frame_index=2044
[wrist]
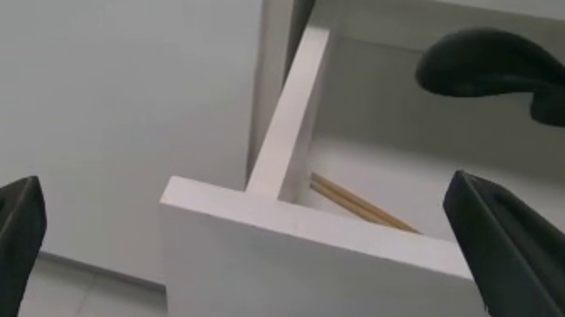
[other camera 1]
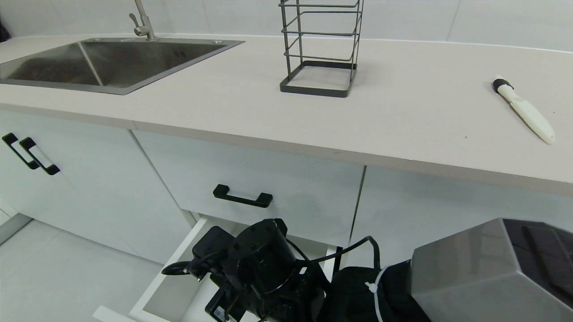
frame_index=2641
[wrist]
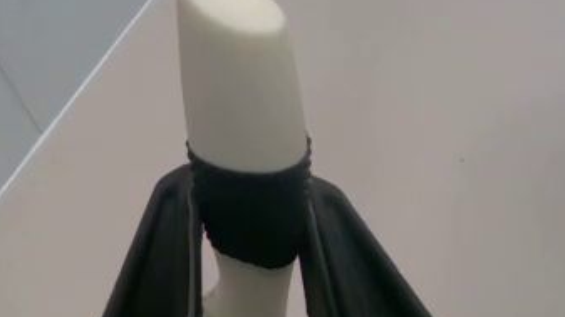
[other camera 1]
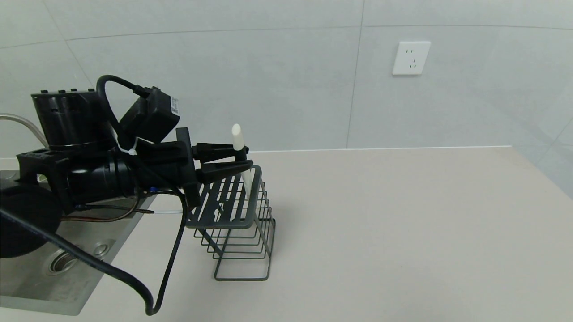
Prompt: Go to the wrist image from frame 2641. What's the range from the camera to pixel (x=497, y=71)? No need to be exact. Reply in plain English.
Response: That's 589 millimetres.

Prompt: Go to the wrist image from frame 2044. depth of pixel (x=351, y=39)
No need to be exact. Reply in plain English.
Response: Its depth is about 656 millimetres.

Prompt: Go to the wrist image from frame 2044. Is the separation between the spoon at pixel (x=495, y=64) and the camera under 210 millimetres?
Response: no

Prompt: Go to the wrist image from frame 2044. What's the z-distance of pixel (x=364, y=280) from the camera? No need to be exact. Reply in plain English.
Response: 238 millimetres from the camera.

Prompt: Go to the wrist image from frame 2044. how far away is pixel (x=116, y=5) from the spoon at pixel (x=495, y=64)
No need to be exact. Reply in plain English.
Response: They're about 296 millimetres apart.

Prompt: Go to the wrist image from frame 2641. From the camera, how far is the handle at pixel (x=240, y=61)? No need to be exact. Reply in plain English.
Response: Maybe 81 millimetres.

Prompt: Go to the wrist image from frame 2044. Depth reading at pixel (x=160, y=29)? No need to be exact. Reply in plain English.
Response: Maybe 445 millimetres.

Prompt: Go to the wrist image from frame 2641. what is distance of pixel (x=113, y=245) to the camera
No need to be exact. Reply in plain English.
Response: Roughly 477 millimetres from the viewpoint.

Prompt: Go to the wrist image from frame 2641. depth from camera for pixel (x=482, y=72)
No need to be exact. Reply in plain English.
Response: Pixel (x=482, y=72) sits about 590 millimetres away.

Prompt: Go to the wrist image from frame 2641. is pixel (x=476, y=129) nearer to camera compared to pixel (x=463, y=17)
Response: yes

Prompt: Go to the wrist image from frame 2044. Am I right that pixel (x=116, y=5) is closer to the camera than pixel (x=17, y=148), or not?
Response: yes

